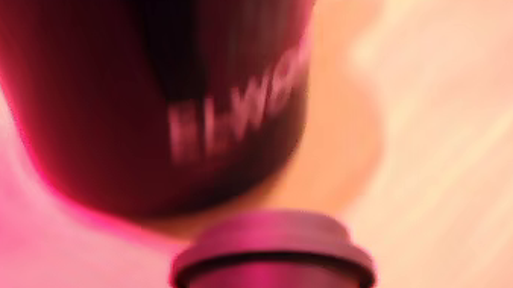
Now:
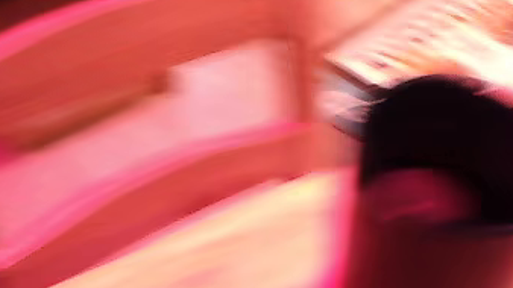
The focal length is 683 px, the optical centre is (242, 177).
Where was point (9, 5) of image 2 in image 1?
out of view
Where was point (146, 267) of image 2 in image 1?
out of view
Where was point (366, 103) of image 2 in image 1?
out of view
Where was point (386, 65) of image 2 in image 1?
out of view
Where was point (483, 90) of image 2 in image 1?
out of view
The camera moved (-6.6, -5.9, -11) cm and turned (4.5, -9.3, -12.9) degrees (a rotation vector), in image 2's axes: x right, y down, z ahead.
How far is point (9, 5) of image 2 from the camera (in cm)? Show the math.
In image 1: out of view, so can't triangulate
Depth by eye: about 120.5 cm
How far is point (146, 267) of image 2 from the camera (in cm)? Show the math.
In image 1: out of view, so can't triangulate
Depth by eye: about 32.4 cm
